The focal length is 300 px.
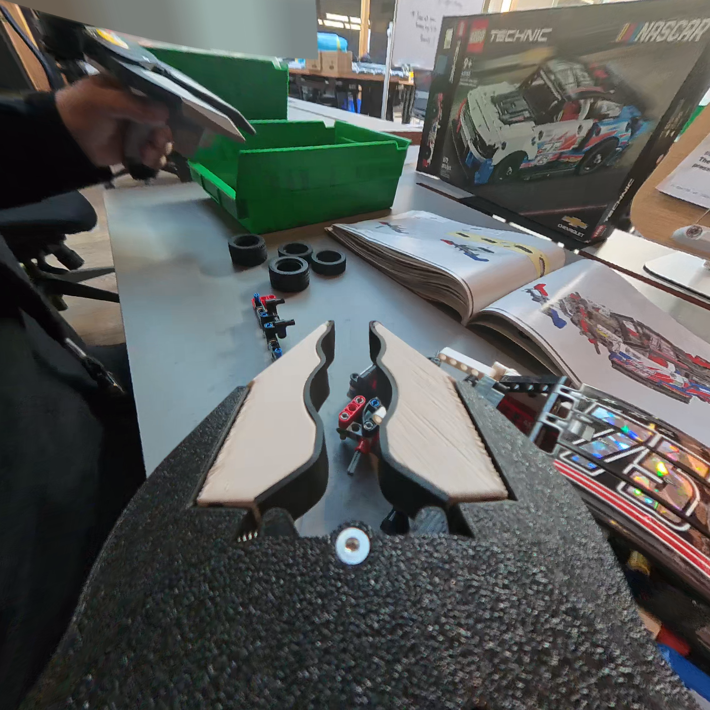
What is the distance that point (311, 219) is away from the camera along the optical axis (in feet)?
1.500

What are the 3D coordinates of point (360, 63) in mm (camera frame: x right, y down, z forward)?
(56, -2849, 2907)

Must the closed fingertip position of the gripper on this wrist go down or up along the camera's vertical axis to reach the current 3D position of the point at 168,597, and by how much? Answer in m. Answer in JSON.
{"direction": "down", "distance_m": 0.051}

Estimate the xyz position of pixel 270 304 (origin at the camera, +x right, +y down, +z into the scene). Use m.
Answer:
(-0.073, -0.044, 0.260)

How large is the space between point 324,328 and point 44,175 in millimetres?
439

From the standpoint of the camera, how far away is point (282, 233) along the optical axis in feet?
1.422

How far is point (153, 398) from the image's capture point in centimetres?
21.6

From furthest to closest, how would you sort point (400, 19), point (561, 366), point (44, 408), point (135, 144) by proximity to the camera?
point (400, 19) → point (135, 144) → point (561, 366) → point (44, 408)

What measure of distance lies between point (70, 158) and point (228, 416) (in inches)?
17.63

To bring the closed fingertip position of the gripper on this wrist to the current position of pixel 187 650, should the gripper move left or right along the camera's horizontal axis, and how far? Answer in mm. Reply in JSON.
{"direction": "left", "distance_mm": 22}

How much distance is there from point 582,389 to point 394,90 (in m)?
3.679

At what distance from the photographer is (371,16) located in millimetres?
4022

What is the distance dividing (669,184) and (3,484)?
64.5 cm

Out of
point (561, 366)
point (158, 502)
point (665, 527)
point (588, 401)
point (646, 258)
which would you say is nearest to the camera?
point (158, 502)

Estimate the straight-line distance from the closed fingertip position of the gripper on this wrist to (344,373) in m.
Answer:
0.098

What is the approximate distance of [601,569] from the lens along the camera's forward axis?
0.172 ft

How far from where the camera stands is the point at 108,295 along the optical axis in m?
1.210

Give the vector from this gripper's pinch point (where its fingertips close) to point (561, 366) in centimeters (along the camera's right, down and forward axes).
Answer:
(16.6, 2.3, 8.6)

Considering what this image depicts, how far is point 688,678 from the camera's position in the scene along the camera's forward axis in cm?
9.6

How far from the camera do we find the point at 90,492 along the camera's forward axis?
20.2cm

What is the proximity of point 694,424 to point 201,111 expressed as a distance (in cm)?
53.0

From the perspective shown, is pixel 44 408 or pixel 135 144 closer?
pixel 44 408

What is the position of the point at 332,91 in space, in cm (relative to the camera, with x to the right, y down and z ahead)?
(-22.5, -269.4, 305.0)

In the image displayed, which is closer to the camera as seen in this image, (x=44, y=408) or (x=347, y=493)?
(x=347, y=493)

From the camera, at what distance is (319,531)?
0.531 feet

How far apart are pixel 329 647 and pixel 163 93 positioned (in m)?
0.439

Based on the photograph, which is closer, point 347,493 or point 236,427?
point 236,427
